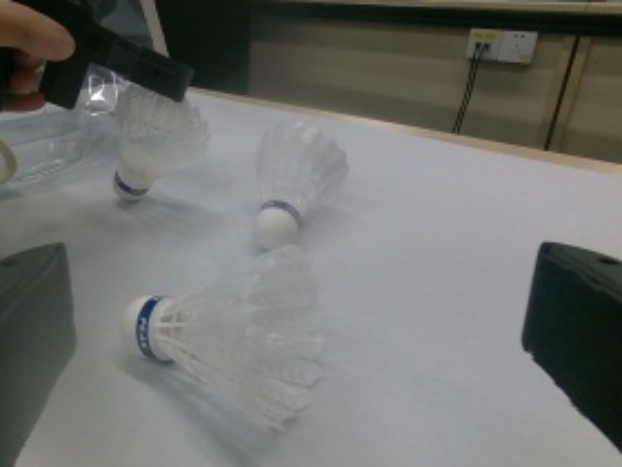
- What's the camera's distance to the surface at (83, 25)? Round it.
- Roughly 24cm
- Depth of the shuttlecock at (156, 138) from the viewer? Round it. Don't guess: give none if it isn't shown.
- Roughly 30cm
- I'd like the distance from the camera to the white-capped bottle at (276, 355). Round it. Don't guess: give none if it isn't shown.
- none
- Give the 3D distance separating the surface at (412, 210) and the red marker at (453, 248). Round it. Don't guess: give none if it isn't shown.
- none
